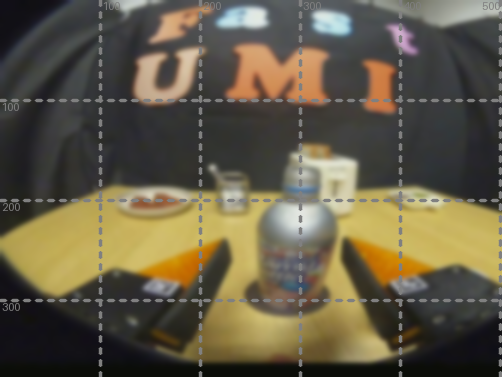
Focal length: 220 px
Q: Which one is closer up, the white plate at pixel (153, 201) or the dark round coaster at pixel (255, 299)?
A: the dark round coaster
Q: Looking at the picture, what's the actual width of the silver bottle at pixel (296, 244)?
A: 65 millimetres
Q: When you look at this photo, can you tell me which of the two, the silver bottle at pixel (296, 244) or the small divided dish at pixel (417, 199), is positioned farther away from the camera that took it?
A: the small divided dish
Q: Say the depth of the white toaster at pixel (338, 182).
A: 444 millimetres
